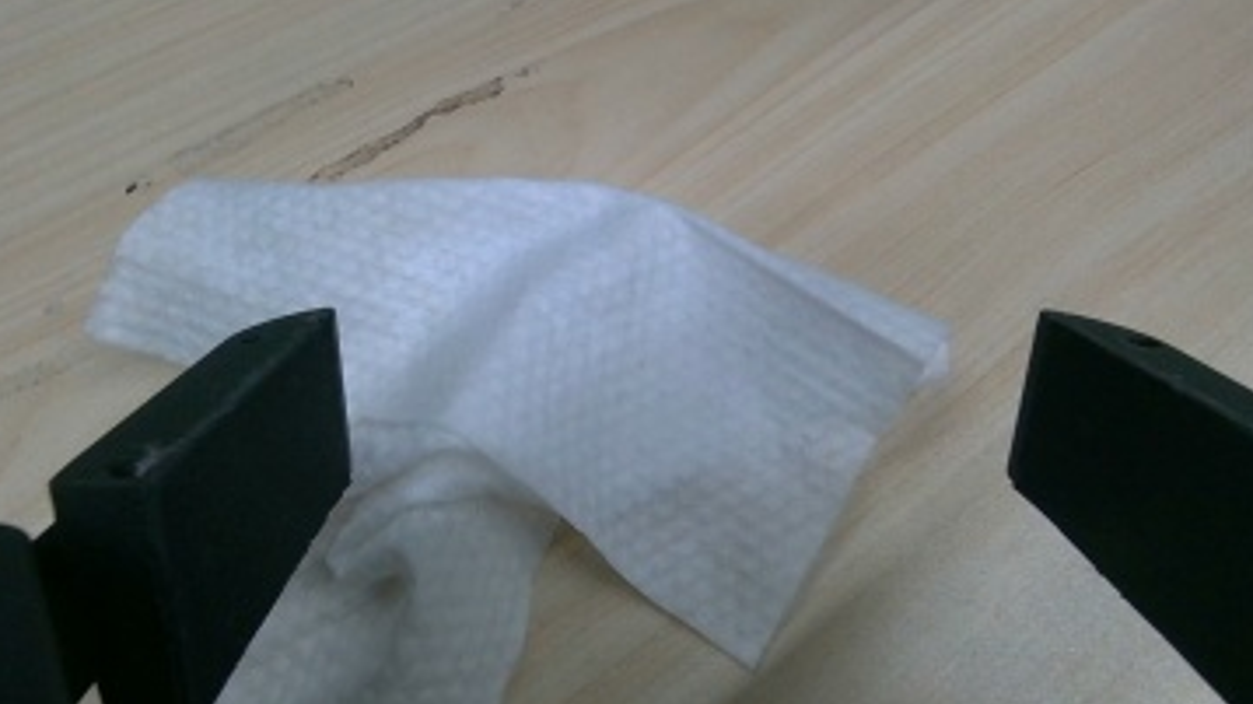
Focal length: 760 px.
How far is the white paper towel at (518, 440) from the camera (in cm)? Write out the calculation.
True size ≈ 8.3 cm
Edge pixels: (518, 183), (518, 656)
Apparent size = 656 - 183 = 473 px
Depth = focal length × true size / apparent size = 760 × 8.3 / 473 = 13.3 cm
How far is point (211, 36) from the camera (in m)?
0.198
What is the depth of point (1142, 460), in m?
0.075
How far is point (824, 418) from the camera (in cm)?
13.4
